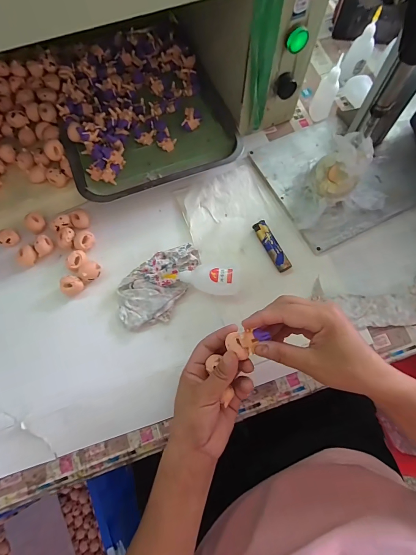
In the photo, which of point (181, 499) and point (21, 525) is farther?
point (21, 525)

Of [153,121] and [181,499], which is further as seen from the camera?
[153,121]

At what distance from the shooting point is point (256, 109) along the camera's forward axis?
1.499ft

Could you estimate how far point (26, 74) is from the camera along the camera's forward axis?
48.4 centimetres

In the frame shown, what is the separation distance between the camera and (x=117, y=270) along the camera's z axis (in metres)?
0.436

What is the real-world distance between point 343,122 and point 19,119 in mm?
528

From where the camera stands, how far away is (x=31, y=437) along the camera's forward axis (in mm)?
352

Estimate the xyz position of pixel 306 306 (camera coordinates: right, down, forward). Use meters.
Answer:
(0.096, 0.028, 0.293)

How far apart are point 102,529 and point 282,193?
0.790m

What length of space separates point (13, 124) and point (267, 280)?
0.463m

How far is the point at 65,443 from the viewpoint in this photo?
357mm

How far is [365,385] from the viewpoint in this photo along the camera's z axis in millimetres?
276

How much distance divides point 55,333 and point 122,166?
10.45 inches

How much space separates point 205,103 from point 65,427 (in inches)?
20.82

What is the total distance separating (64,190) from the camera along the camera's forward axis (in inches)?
18.13

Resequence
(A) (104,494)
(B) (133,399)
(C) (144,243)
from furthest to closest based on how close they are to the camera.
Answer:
(A) (104,494) > (C) (144,243) > (B) (133,399)

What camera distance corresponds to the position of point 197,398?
31.1cm

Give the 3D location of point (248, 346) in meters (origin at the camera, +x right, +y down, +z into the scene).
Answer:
(0.043, 0.072, 0.319)

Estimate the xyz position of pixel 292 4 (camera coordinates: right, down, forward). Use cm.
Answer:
(9.7, -31.3, 34.8)

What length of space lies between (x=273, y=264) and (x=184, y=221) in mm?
148

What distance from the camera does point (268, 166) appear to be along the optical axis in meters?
0.486

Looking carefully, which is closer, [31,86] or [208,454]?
[208,454]

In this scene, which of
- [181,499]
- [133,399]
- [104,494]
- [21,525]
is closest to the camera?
[181,499]
